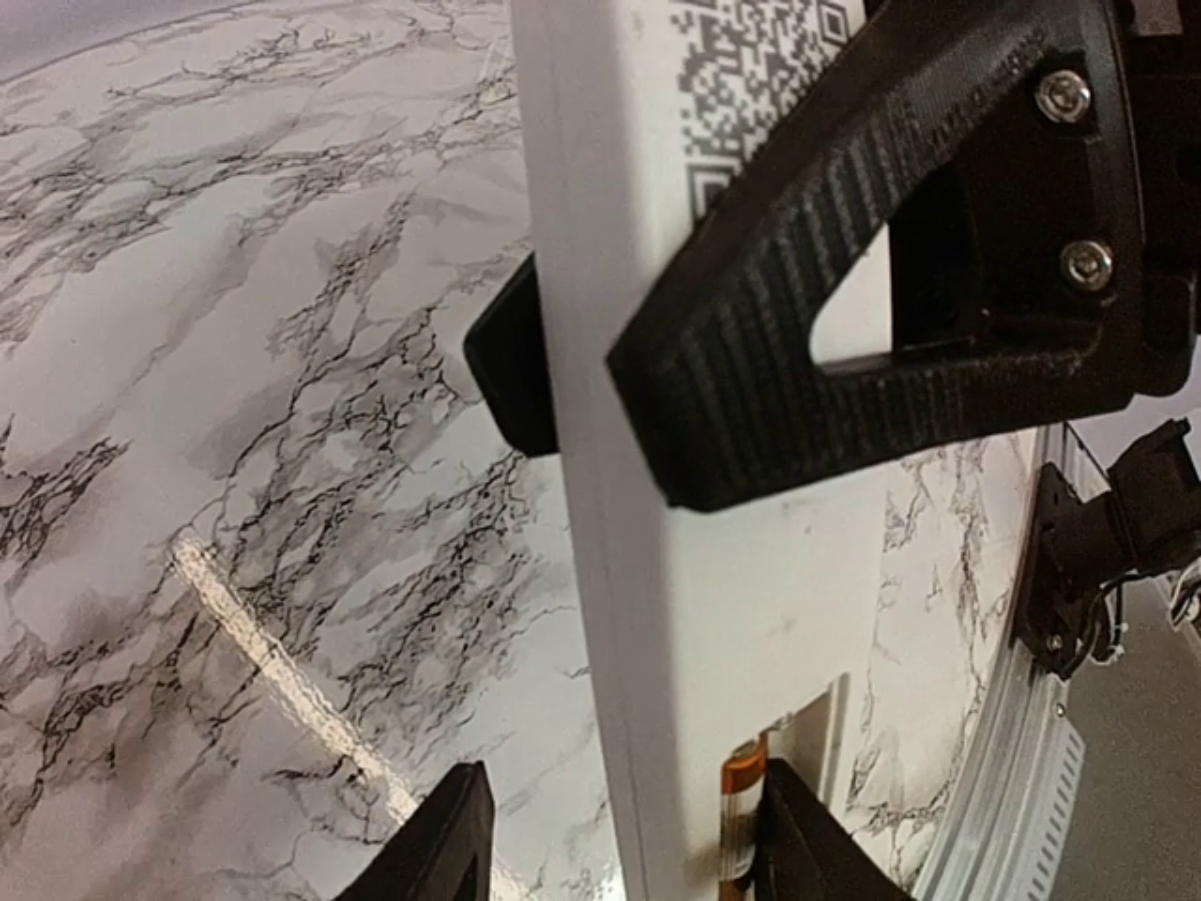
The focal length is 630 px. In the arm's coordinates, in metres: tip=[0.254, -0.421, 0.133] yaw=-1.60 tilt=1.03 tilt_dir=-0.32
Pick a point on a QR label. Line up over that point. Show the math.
QR label: pixel (757, 55)
Going straight down, the gripper lands at: (618, 792)
Offset right in the picture ≈ -0.023 m, ignoring height (the point only appears right of the landing spot because of the viewpoint)
Offset up in the picture ≈ 0.052 m
Picture right, in the arm's axes = (cos(yaw), sin(yaw)) = (cos(-1.60), sin(-1.60)) = (-0.029, -1.000)
Picture up, in the arm's axes = (-sin(yaw), cos(yaw)) = (1.000, -0.029)
Move = offset right * picture right + offset up * picture up = -0.023 * (-0.029, -1.000) + 0.052 * (1.000, -0.029) = (0.053, 0.021) m
Goal = tip + move = (0.254, -0.421) + (0.053, 0.021) = (0.307, -0.400) m
Distance to move = sqrt(0.053^2 + 0.021^2) = 0.057 m
Already lined up (within 0.02 m)? 0.057 >= 0.02, so no
